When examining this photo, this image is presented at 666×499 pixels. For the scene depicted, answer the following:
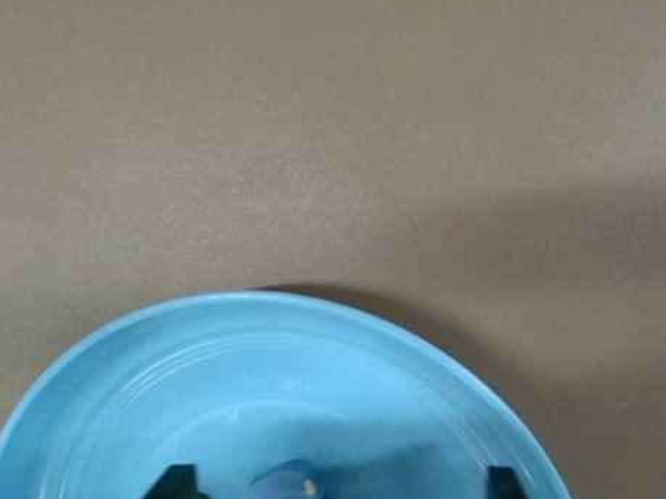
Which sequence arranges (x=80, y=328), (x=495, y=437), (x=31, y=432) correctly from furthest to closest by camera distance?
(x=80, y=328)
(x=31, y=432)
(x=495, y=437)

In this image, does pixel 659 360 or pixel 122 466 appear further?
pixel 122 466

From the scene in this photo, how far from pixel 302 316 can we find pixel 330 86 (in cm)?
7.4

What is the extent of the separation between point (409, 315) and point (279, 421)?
0.056m

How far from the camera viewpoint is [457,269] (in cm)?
17.7

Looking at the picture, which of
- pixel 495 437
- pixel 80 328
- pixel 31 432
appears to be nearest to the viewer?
pixel 495 437

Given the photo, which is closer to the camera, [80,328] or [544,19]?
[544,19]

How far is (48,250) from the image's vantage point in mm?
207

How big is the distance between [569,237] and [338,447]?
0.329 feet

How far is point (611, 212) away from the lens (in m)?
0.167

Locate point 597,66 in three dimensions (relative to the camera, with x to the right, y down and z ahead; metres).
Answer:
(0.079, -0.055, 0.166)

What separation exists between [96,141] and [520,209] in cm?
14.4

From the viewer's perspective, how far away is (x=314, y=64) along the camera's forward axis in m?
0.184

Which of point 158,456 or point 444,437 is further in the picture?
point 158,456

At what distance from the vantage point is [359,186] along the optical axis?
0.183m

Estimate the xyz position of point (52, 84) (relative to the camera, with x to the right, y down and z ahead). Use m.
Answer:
(-0.095, -0.056, 0.203)

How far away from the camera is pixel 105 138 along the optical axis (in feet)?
0.657

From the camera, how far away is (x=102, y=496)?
19.9 centimetres

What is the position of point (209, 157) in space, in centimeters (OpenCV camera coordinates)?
(-4.0, -3.0, 19.3)

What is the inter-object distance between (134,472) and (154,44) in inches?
5.77

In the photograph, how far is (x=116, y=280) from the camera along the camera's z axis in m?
0.202

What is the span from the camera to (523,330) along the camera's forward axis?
17.3cm

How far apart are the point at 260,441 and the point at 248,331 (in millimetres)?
40
